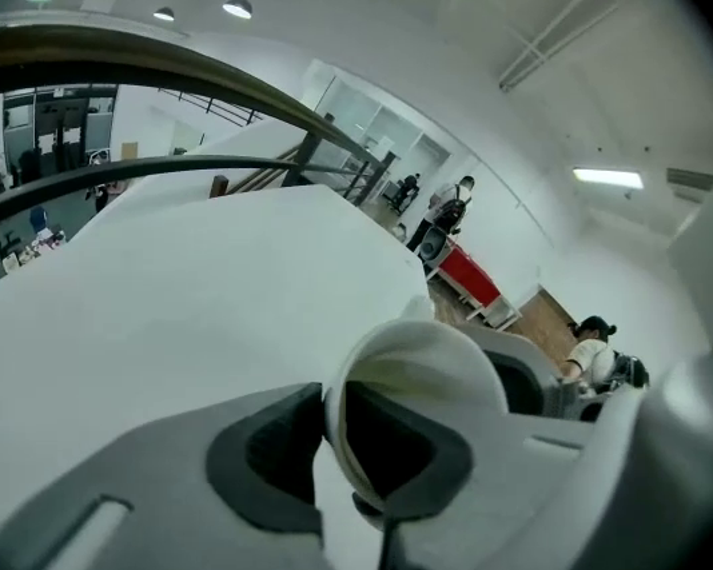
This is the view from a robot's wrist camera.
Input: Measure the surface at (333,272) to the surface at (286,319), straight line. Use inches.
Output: 7 in
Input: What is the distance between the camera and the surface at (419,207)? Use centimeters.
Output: 493 cm
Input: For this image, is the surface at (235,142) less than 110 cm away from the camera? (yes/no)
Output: no
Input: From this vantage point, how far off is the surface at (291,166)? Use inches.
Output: 30 in
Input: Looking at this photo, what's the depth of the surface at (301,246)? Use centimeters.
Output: 42 cm
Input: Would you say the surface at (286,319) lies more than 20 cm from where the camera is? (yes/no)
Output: yes
